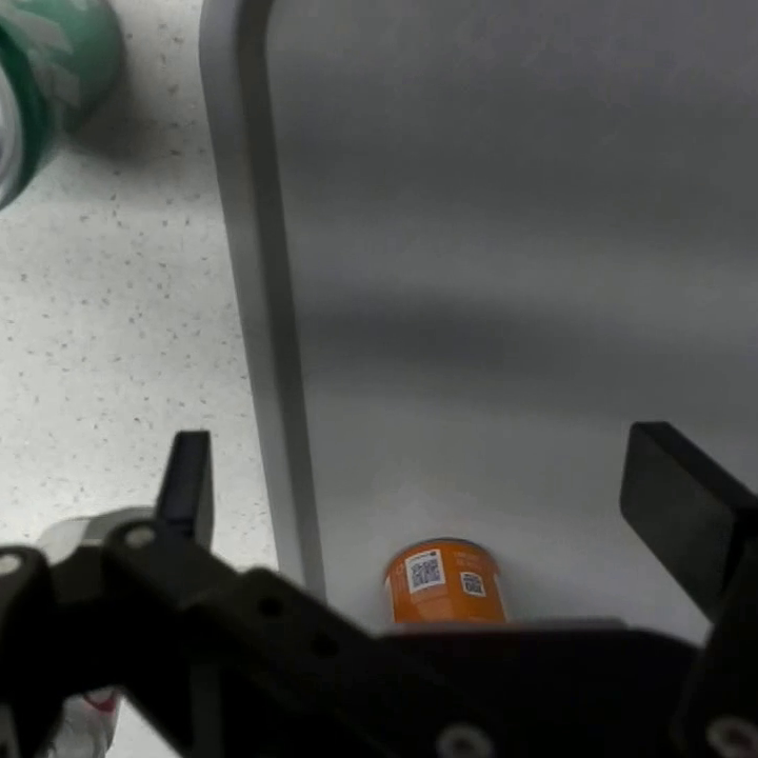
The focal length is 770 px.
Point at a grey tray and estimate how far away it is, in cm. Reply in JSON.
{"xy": [583, 203], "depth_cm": 28.2}
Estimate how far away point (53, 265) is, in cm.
30.1
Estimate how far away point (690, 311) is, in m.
0.305
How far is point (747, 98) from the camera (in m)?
0.261
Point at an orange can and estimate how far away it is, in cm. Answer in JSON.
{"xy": [442, 587], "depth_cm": 34.8}
